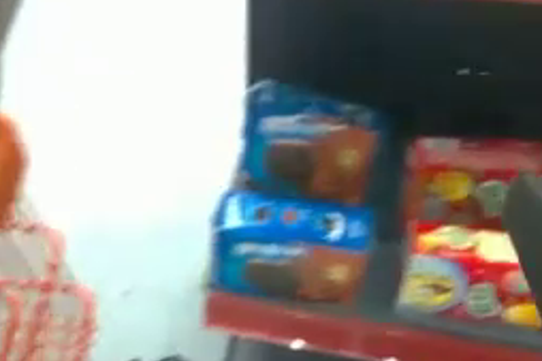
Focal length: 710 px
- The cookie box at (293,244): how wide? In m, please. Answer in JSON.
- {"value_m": 0.134}
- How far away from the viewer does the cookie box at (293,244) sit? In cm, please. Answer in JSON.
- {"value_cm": 61.7}
